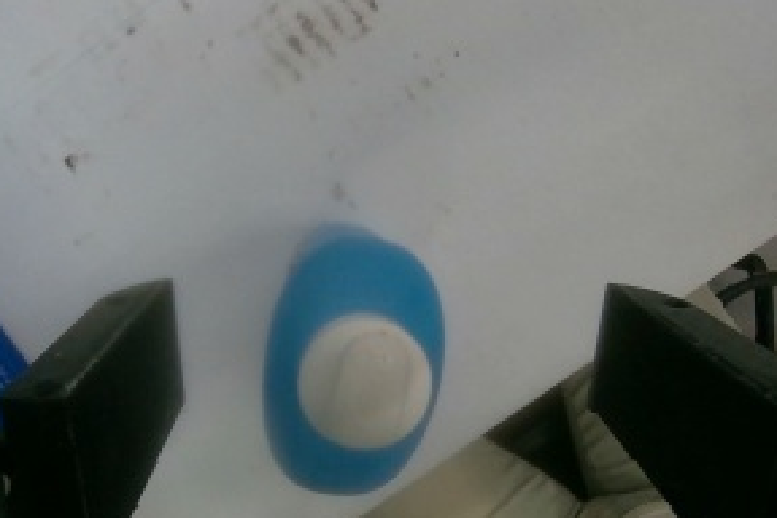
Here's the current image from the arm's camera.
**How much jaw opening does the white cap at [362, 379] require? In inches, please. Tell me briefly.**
Around 1.2 inches across.

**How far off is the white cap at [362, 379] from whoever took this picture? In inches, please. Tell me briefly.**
Somewhere near 5.2 inches.

